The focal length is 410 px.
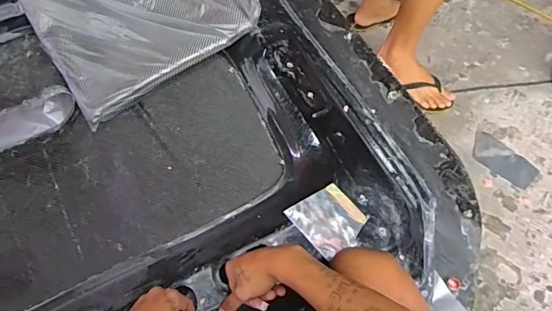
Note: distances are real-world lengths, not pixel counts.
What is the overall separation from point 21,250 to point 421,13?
1.045m

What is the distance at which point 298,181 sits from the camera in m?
0.737

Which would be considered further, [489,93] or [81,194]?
[489,93]

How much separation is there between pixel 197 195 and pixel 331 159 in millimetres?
241

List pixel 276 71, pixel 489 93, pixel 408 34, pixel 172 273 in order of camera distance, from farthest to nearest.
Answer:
pixel 489 93 > pixel 408 34 > pixel 276 71 > pixel 172 273

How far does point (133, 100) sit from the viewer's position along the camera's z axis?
0.749 metres

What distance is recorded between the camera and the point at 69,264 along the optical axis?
2.133ft

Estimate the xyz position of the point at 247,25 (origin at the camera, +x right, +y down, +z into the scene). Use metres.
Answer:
(-0.055, -0.248, 0.778)

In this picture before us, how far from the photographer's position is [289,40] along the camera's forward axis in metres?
0.813

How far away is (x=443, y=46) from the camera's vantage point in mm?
1382

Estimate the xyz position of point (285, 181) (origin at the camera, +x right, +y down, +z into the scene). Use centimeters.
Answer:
(1.5, 4.4, 74.2)

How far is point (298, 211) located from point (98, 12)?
0.530 m

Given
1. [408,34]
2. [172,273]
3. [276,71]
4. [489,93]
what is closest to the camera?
[172,273]

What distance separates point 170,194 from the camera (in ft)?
2.338

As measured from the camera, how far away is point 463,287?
71.3 cm

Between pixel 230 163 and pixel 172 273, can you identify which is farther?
pixel 230 163

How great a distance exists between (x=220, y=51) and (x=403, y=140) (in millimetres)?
388

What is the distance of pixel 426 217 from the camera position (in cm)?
75.0

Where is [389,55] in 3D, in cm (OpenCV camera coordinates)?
(31.7, -28.6, 120.8)

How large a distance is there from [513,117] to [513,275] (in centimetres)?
46.5

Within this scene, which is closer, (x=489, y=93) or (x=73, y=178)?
(x=73, y=178)

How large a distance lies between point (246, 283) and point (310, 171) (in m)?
0.245

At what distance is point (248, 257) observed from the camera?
58.3cm
